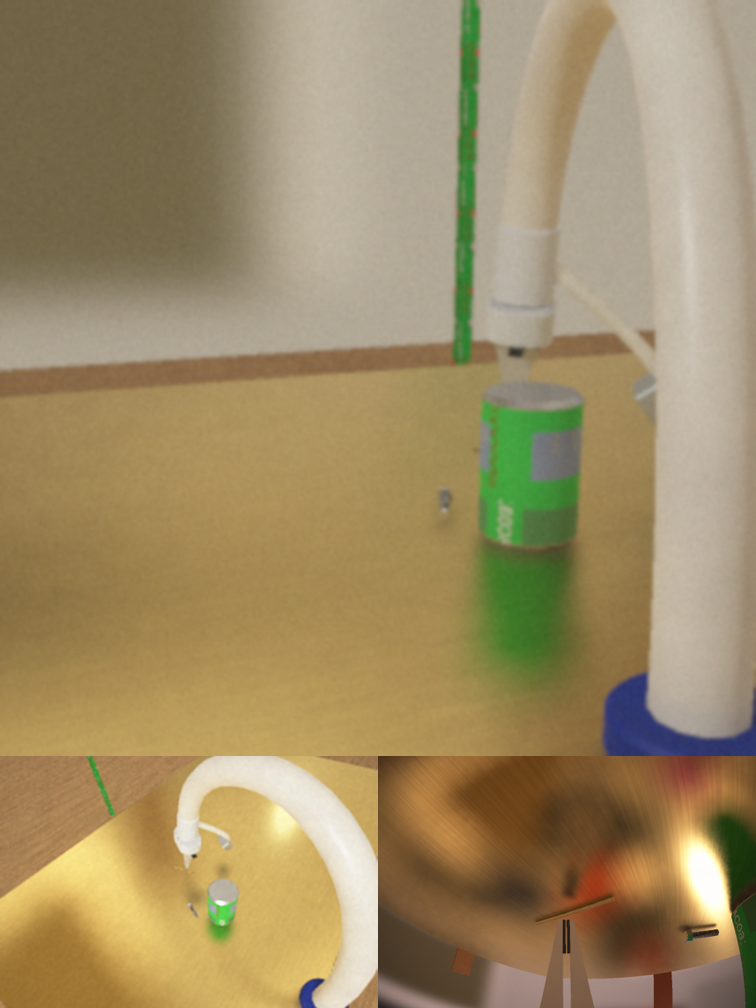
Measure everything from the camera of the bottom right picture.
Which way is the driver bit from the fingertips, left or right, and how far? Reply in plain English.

About 0.8 cm to the right, I think.

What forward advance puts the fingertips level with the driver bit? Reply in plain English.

Roughly 0.7 cm.

